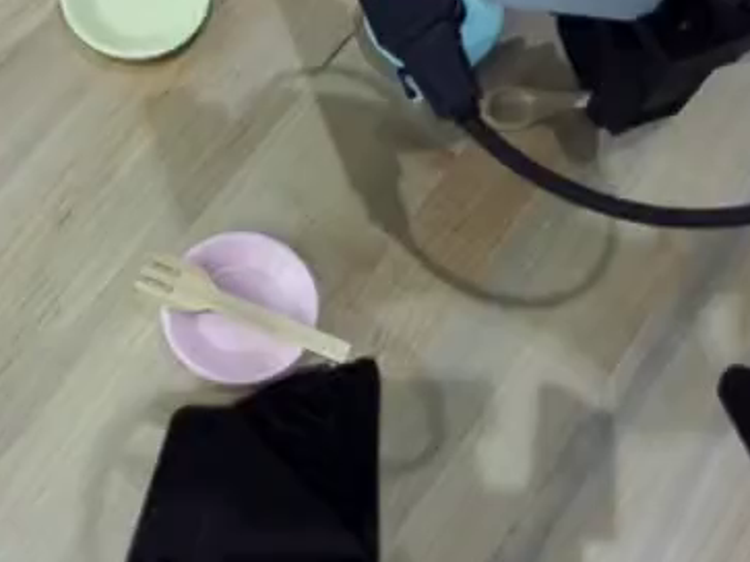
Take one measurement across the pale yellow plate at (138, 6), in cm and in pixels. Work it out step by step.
Physical span ~ 8.0 cm
Edges: (60, 6), (211, 6)
Span in pixels = 211 - 60 = 151 px
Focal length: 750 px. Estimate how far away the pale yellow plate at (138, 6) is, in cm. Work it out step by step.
Depth = focal length * physical span / span in pixels = 750 * 8.0 / 151 = 39.7 cm
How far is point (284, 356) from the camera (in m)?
0.383
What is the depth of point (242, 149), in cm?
40.9
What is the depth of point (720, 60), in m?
0.304
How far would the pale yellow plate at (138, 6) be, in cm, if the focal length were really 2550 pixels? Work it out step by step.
Depth = focal length * physical span / span in pixels = 2550 * 8.0 / 151 = 135.1 cm
